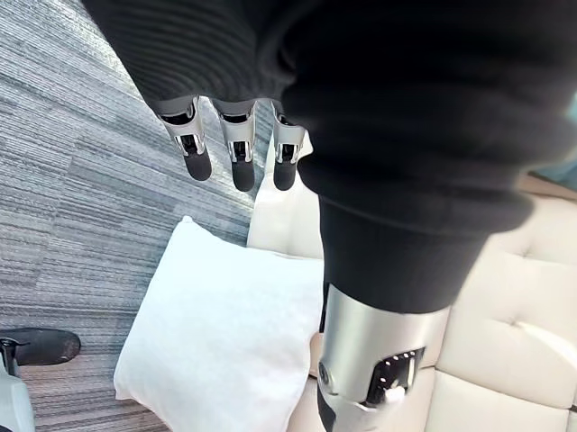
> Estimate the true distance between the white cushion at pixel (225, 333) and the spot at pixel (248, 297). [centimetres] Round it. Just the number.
6
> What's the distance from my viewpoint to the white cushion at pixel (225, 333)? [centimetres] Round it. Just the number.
42
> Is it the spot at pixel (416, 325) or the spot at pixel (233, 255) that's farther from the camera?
spot at pixel (233, 255)
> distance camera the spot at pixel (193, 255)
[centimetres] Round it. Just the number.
52
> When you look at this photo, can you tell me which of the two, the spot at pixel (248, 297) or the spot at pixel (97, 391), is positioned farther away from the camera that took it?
spot at pixel (97, 391)
